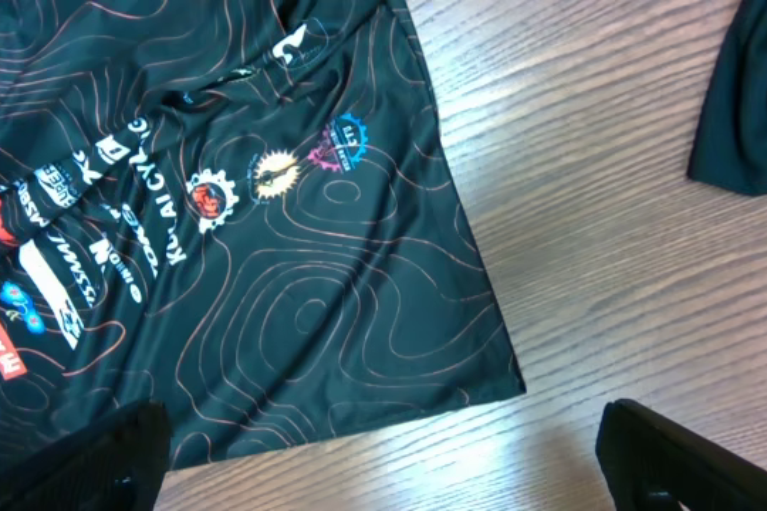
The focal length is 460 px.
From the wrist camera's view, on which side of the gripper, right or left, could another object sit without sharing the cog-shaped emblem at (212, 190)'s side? right
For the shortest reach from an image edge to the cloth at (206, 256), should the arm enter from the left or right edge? left
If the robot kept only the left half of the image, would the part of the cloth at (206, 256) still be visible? yes
